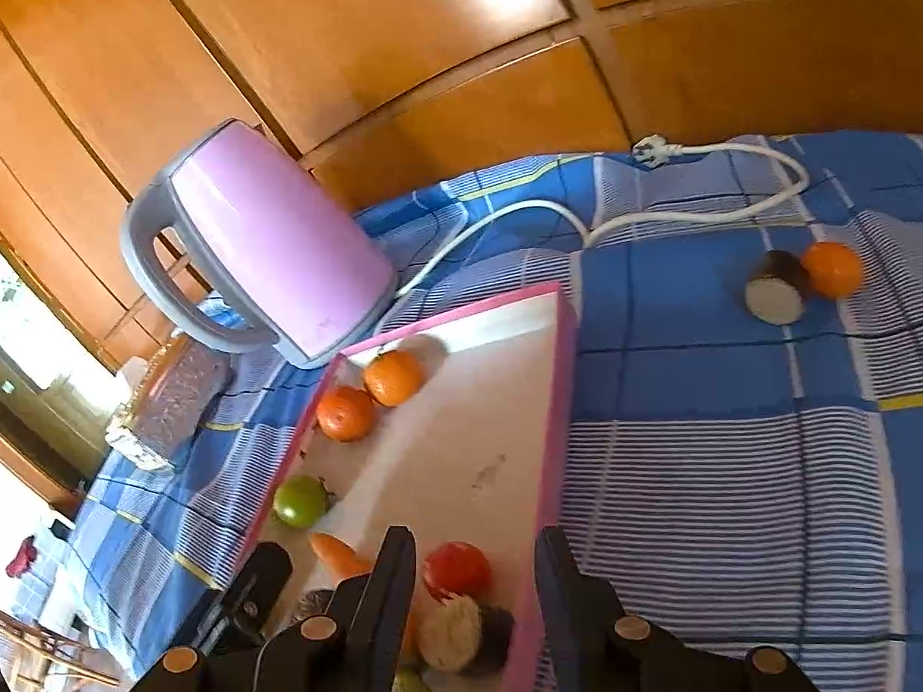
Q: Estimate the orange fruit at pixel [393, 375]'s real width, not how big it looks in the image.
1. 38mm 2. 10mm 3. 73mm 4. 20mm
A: 1
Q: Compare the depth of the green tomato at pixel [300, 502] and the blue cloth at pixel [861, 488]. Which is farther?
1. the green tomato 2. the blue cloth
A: 1
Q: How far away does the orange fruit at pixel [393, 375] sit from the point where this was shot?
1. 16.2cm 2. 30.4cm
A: 2
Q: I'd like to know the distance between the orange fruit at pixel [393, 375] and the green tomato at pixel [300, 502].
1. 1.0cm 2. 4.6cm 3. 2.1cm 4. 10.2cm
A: 4
